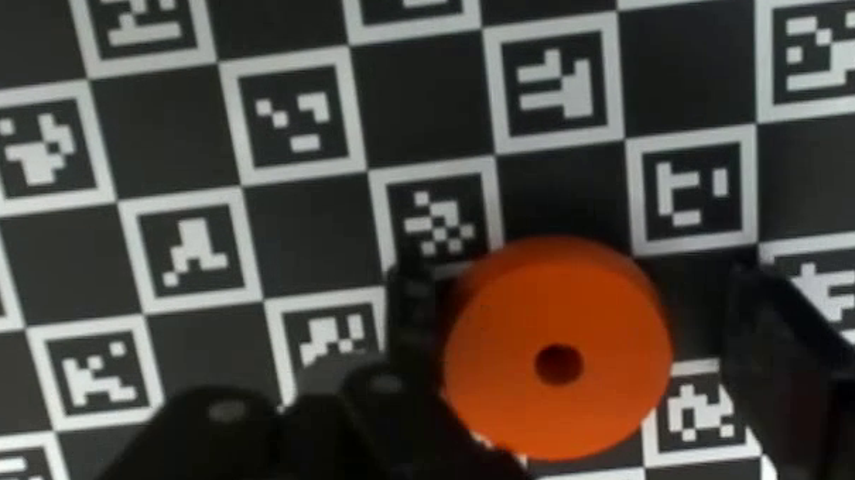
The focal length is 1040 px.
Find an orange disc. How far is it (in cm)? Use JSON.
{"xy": [556, 359], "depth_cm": 16.5}
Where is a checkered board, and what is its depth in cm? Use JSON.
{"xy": [167, 91], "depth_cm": 15.7}
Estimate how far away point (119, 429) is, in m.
0.178
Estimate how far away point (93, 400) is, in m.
0.176
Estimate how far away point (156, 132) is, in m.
0.160
